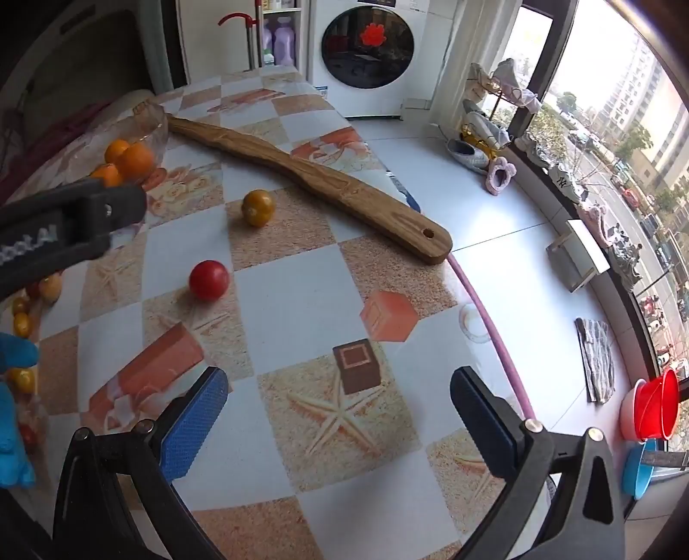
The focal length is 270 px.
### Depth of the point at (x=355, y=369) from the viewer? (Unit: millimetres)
129 millimetres

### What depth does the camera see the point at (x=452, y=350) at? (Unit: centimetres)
13.4 centimetres

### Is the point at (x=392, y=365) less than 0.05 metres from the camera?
No

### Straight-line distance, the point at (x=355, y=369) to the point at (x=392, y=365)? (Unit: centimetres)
1.9 centimetres

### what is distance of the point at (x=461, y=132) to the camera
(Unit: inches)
45.5 inches

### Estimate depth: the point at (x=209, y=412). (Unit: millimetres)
90 millimetres

